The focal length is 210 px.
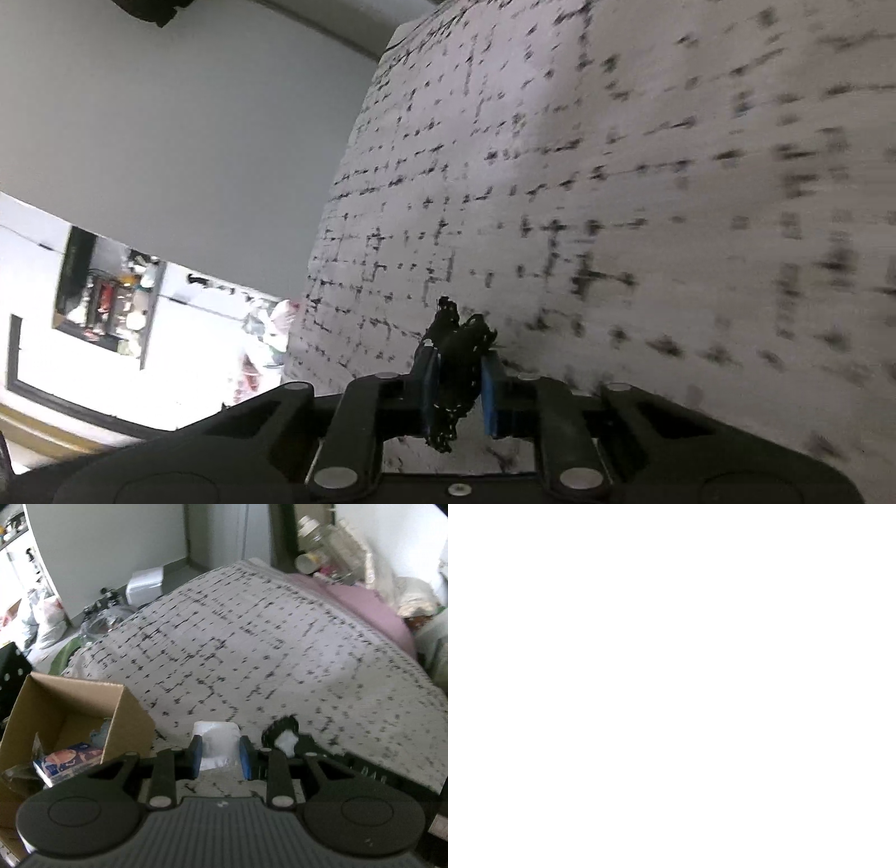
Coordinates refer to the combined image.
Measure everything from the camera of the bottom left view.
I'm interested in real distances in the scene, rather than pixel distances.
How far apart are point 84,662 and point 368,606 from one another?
58.2cm

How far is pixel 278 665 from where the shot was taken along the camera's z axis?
278mm

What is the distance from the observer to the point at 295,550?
464mm

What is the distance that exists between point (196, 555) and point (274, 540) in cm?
102.1

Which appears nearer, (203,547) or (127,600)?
(127,600)

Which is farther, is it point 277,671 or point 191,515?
point 191,515

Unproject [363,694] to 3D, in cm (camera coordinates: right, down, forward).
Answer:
(20.7, 0.4, 25.3)

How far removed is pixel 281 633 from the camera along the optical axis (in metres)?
0.306

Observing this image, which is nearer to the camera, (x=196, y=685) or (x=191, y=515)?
(x=196, y=685)

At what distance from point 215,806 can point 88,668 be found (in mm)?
305

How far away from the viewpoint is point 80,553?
722 mm

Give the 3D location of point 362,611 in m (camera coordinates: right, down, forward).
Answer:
(0.315, -0.176, 0.362)

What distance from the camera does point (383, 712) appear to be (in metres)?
0.237

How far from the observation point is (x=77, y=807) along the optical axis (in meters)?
0.047

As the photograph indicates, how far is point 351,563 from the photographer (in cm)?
41.5

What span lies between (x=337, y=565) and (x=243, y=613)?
1.330 feet

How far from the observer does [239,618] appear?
32.0 centimetres
